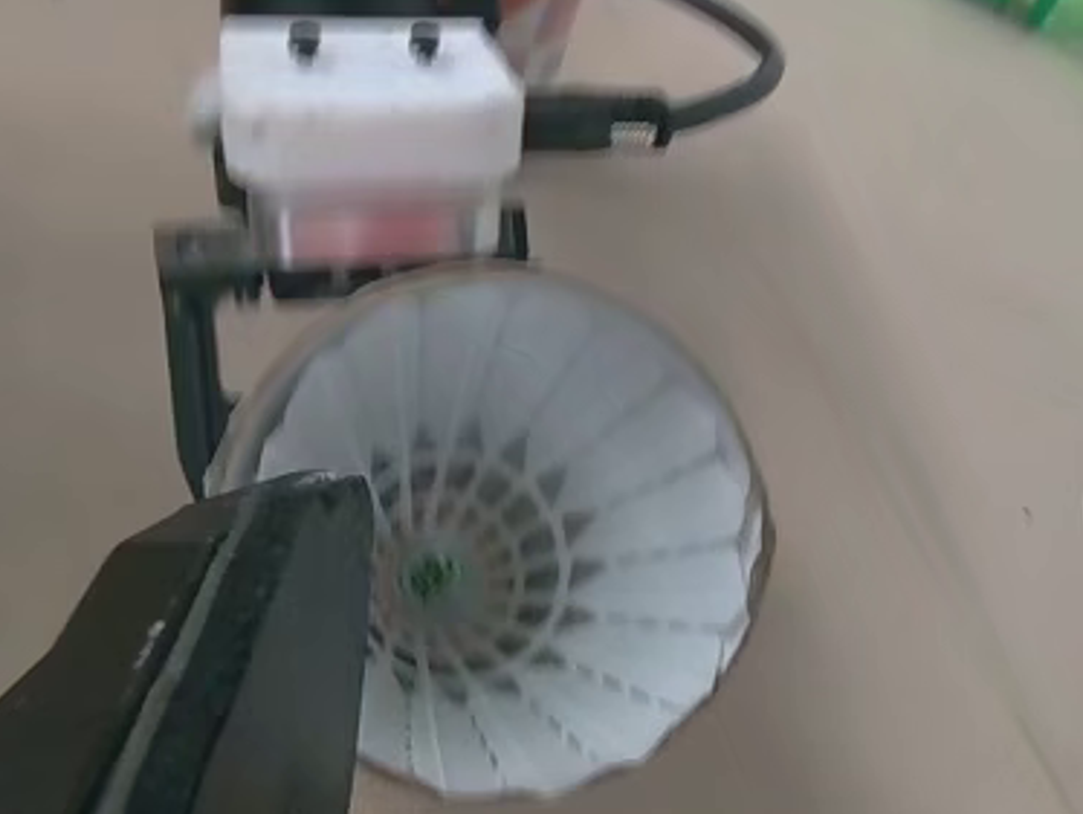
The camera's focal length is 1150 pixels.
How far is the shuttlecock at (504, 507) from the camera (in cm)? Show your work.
True size ≈ 7.0 cm
Opposite edges: (382, 285), (644, 759)
Size in the image = √((644 - 382)² + (759 - 285)²) = 542 px
Depth = focal length × true size / size in the image = 1150 × 7.0 / 542 = 14.9 cm
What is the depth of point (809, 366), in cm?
38.6
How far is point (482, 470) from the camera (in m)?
0.161
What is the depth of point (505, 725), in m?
0.158
